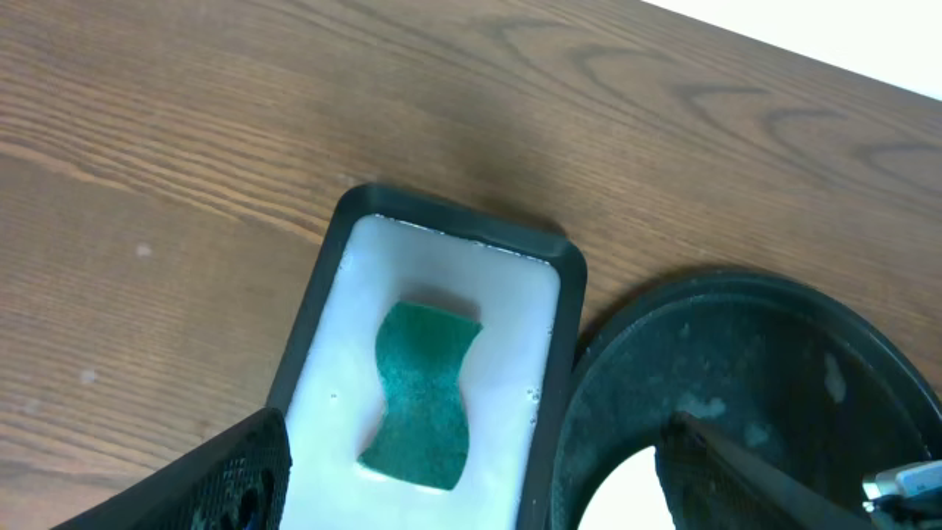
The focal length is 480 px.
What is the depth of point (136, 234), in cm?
34.7
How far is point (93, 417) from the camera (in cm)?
30.9
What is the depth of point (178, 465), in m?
0.068
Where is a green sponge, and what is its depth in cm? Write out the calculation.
Position in the image: (417, 451)
Edges: (409, 481), (434, 308)
Size in the image = sqrt((434 - 409)^2 + (481 - 308)^2) = 175 px
Actual size ≈ 11.4 cm
Depth = focal length * actual size / size in the image = 480 * 11.4 / 175 = 31.3 cm
